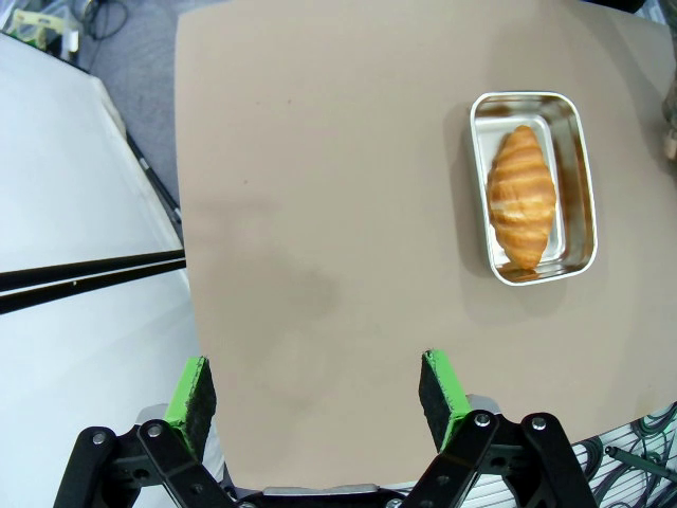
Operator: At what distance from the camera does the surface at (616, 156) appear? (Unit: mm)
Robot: Around 374 millimetres.
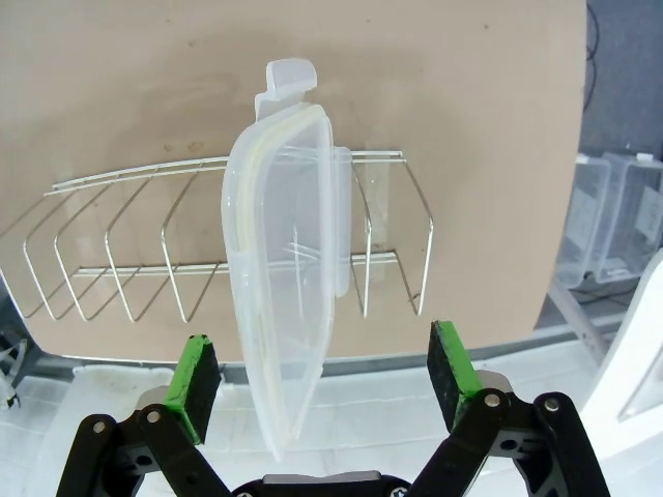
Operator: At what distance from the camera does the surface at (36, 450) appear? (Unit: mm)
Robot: Around 1152 millimetres.
